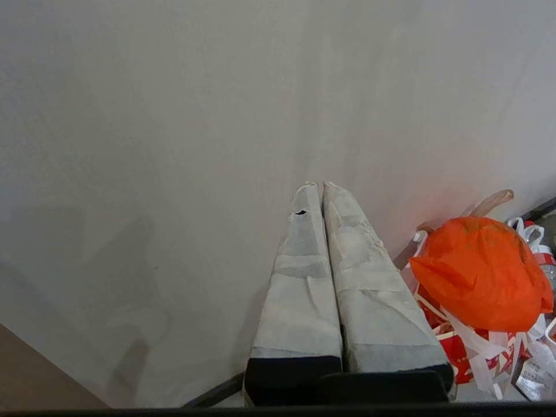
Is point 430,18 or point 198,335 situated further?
point 198,335

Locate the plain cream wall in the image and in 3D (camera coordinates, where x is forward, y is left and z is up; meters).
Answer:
(147, 116), at (0.298, 0.102, 0.072)

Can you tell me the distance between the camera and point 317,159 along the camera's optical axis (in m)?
0.43

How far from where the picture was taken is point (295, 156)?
1.334 ft

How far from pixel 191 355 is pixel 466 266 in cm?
43.1

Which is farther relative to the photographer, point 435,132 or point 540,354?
point 540,354

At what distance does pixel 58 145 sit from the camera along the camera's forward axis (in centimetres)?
28.0

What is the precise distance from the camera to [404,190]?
56.5 cm

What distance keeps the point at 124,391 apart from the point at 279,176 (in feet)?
1.30

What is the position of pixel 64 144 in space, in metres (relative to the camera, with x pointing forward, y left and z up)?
(0.282, 0.158, 0.047)

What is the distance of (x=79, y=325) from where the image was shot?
1.348 feet

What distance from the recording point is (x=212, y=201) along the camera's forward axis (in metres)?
0.39

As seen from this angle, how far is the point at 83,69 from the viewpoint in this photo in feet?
0.84

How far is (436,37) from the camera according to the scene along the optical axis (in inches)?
15.51

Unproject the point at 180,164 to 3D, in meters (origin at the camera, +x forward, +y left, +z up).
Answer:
(0.342, 0.088, 0.039)

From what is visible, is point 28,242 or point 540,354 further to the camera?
point 540,354

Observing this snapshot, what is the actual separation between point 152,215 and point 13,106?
0.476 feet

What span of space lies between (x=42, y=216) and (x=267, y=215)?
8.93 inches
